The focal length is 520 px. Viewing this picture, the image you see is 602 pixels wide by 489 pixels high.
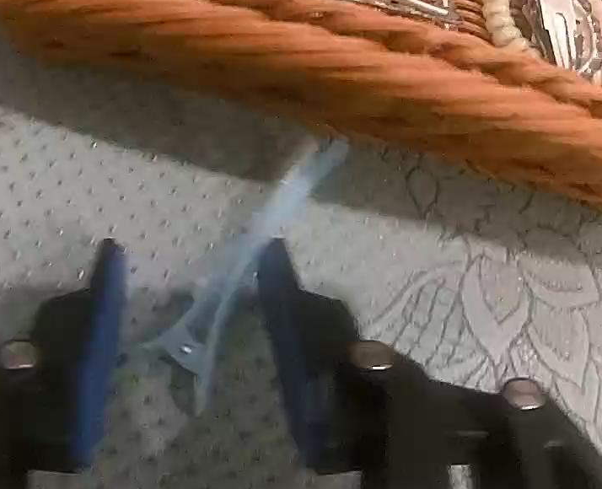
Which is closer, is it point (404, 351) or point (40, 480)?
point (40, 480)

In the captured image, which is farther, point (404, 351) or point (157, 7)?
point (404, 351)

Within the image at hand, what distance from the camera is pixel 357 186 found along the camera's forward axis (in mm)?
145

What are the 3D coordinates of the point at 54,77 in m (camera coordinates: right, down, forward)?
(-0.076, -0.050, 0.142)

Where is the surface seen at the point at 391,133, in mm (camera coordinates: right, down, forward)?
(25, -29, 136)

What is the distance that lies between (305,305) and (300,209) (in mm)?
42

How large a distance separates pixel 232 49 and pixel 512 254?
0.102 meters

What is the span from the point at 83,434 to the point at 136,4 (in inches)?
2.91

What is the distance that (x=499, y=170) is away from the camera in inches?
5.65

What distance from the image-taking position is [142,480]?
0.102 meters

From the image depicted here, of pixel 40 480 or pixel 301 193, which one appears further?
pixel 301 193

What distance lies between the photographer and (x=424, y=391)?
82mm

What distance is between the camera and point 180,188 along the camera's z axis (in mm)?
134

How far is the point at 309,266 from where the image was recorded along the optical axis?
132 mm

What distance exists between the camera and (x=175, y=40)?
8.5cm

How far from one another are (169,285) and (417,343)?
0.063 metres

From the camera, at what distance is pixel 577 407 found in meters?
0.128

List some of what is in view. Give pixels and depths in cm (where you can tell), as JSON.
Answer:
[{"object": "basket", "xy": [282, 75]}, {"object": "pale blue clip", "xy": [241, 260], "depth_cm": 12.9}]
